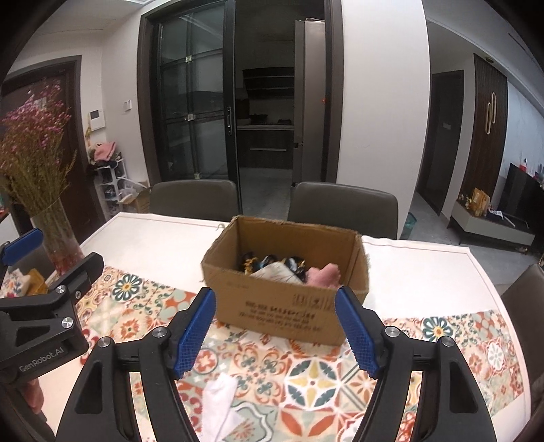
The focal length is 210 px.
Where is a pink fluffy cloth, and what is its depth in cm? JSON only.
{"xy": [325, 275], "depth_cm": 34.8}
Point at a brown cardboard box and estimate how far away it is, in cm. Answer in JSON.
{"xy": [282, 306], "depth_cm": 28.3}
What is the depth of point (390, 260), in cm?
50.7
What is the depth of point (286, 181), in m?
3.04
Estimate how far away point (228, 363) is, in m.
0.30
